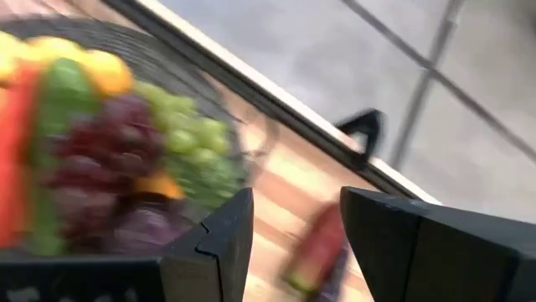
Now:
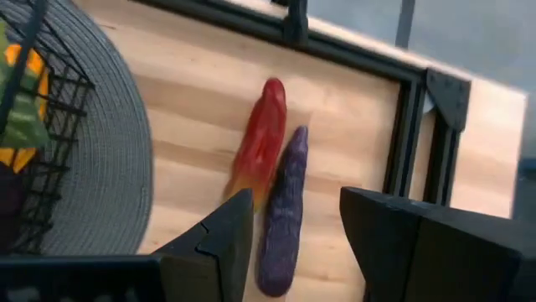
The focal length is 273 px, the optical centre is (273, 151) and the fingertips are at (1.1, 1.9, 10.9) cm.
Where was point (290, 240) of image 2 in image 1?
out of view
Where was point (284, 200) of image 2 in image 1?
[329, 286]
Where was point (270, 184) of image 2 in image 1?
[320, 271]
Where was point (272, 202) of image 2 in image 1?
[322, 285]
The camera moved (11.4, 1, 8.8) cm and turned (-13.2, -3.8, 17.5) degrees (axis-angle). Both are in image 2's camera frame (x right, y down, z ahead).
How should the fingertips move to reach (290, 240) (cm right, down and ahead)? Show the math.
Match in image 1: out of view, so can't triangulate
Depth by eye ≈ 25.0 cm
Right of the camera = (x - centre x) × depth / focal length = (290 - 273) × 25.0 / 273 = 1.6 cm
Down from the camera = (y - centre y) × depth / focal length = (240 - 151) × 25.0 / 273 = 8.2 cm
Offset = (right, down, depth) - fingertips = (1.6, 8.2, 25.0) - (1.1, 1.9, 10.9) = (0.5, 6.3, 14.1) cm
Between the fingers? no
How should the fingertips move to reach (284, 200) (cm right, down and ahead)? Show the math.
Match in image 1: (329, 286)
Lens distortion: small
Without the rotation = (329, 286) rotated by (13.2, 3.8, -17.5) degrees = (370, 193)
Disparity in x = 370 - 284 = 86 px
Pixels from centre = 370 - 273 = 97 px
Depth = (focal length × move right - pixels from centre × move ahead) / disparity = (273 × 11.4 - 97 × 8.8) / 86 = (3112.2 - 853.6) / 86 = 2258.6 / 86 = 26.3 cm
Right of the camera = (x - centre x) × depth / focal length = (284 - 273) × 26.3 / 273 = 1.1 cm
Down from the camera = (y - centre y) × depth / focal length = (200 - 151) × 26.3 / 273 = 4.7 cm
Offset = (right, down, depth) - fingertips = (1.1, 4.7, 26.3) - (1.1, 1.9, 10.9) = (0.0, 2.8, 15.4) cm
Between the fingers? no
